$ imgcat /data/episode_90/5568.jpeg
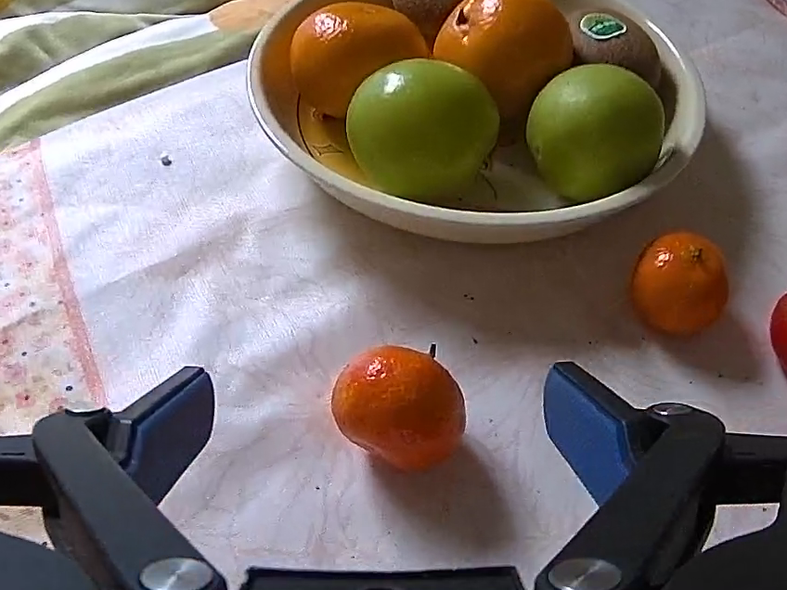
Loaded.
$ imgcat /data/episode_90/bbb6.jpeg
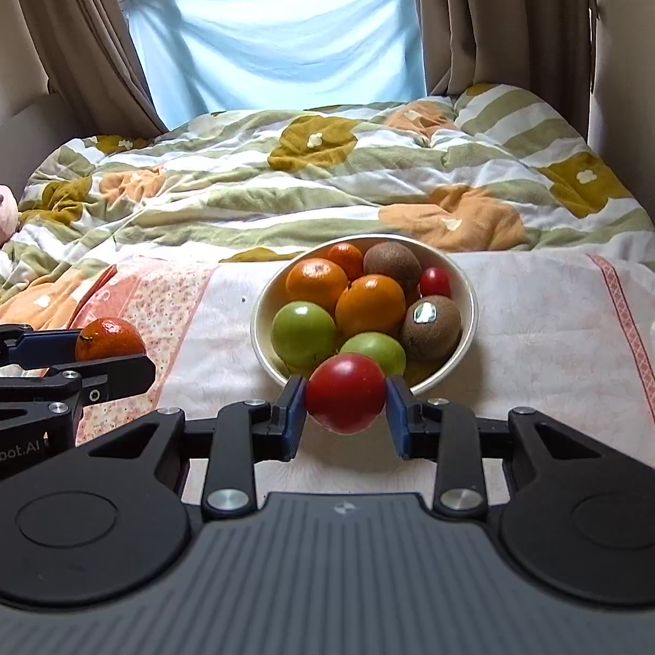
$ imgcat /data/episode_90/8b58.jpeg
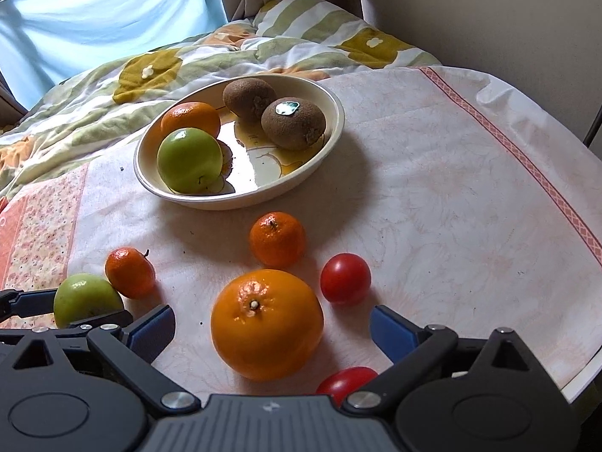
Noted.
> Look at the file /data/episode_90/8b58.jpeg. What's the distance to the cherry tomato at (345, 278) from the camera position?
18 cm
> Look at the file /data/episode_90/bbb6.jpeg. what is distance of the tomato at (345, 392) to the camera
13 cm
